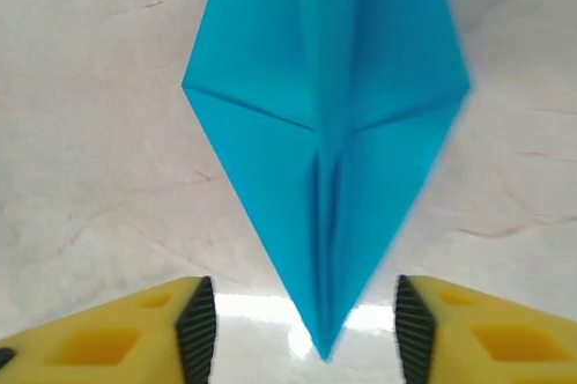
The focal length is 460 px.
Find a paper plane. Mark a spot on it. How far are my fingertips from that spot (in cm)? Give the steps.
Where the fingertips would meet: pixel (304, 299), depth ≈ 9.3 cm
Paper plane: pixel (326, 93), depth ≈ 17.6 cm
Forward = object depth - fingertip depth = 17.6 - 9.3 = 8.3 cm
Right of the fingertips ≈ 1.0 cm
Down from the fingertips ≈ -4.8 cm
Distance = √(forward² + right² + down²) = √(8.3² + 1.0² + (-4.8)²) = 9.6 cm
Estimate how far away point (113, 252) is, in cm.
21.6
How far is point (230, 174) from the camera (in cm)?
19.7
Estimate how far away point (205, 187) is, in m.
0.203
